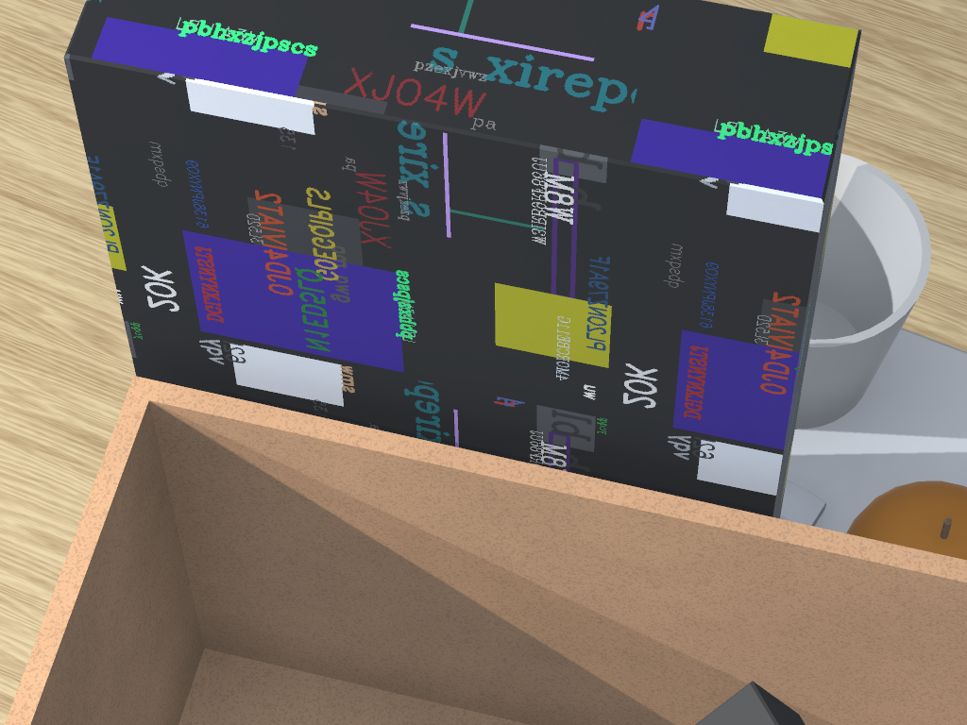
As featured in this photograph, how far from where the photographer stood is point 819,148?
27.43 inches

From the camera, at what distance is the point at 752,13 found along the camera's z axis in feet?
2.355

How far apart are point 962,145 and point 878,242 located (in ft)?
3.528

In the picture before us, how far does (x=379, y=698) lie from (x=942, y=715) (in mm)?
195

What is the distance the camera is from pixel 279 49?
71.4 cm

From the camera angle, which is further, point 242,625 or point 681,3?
point 242,625

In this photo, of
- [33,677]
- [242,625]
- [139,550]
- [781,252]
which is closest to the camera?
[781,252]

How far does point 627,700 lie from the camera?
914mm

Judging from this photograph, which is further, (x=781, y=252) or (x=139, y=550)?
(x=139, y=550)

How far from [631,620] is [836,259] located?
202mm

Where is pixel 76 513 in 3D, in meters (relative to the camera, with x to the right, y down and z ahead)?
(-0.268, 0.099, 1.898)

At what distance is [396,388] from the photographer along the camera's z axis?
81.8 centimetres

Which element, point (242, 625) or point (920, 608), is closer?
point (920, 608)

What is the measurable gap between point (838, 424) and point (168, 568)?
0.256 meters

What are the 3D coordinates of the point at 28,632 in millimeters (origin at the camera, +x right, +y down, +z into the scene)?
(-293, 174, 1854)

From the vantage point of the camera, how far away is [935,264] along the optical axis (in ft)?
6.526

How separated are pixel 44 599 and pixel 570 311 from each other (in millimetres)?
1161

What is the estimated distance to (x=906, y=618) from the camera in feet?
2.680

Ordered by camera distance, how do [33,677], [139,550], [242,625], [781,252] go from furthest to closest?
[242,625], [139,550], [33,677], [781,252]

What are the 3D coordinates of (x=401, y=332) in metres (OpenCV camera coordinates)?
(-0.022, -0.008, 0.790)

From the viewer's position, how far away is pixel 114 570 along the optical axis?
0.825 meters

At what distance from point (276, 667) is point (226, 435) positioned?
0.512 feet

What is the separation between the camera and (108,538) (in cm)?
80.9
